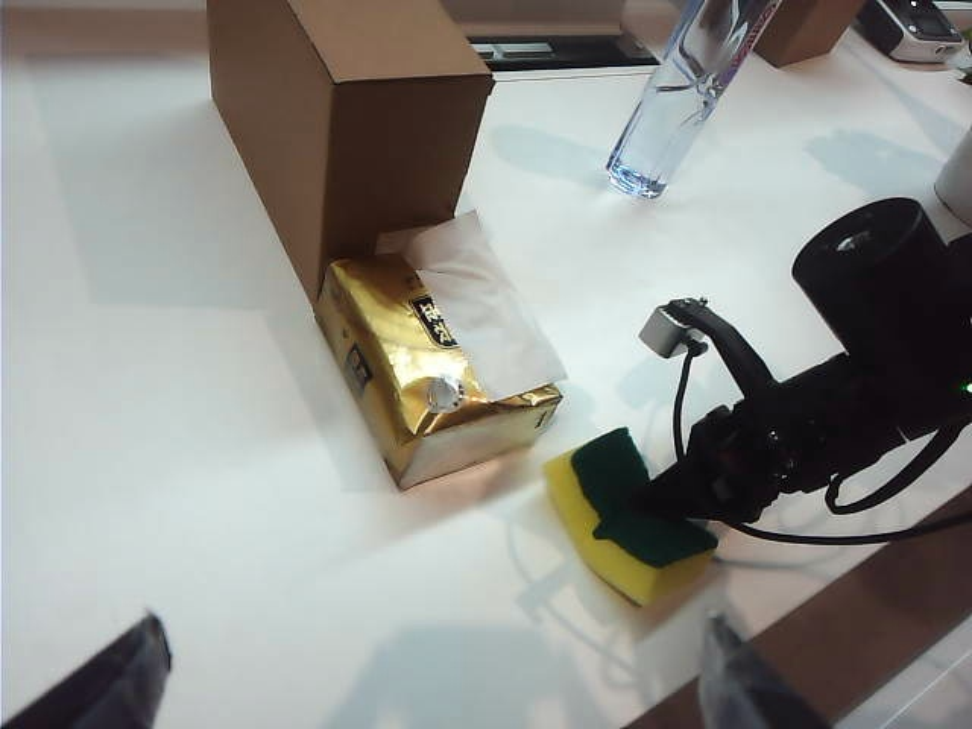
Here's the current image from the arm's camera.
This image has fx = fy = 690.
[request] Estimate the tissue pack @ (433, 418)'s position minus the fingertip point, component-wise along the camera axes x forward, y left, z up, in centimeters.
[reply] [27.7, 2.6, 1.0]
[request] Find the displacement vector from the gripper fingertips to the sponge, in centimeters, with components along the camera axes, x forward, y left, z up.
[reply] [29.3, -9.2, -6.8]
